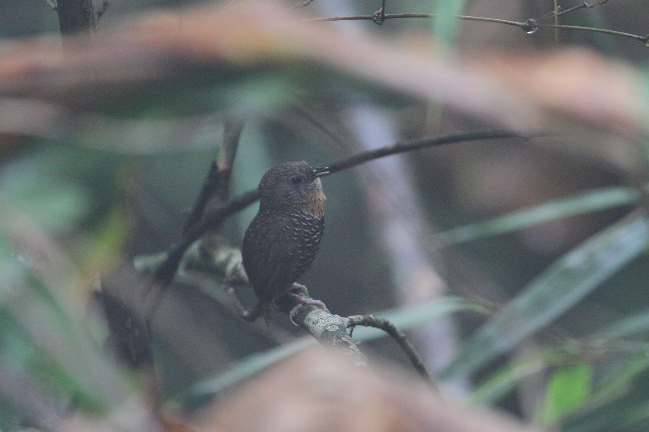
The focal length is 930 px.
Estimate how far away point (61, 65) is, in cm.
28.2
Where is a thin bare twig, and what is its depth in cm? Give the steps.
Location: (202, 207)
Edges: (147, 322), (242, 122)
Apparent size = sqrt((242 - 147)^2 + (322 - 122)^2) = 221 px
Real size: about 12.0 cm
Depth = focal length * real size / apparent size = 930 * 12.0 / 221 = 50.5 cm
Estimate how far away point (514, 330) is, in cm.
57.0
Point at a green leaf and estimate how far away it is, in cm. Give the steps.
Location: (359, 335)
Edges: (188, 392), (481, 307)
Apparent size = sqrt((481 - 188)^2 + (392 - 307)^2) = 305 px
Real size: about 18.4 cm
Depth = focal length * real size / apparent size = 930 * 18.4 / 305 = 56.1 cm
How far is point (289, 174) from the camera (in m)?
0.454
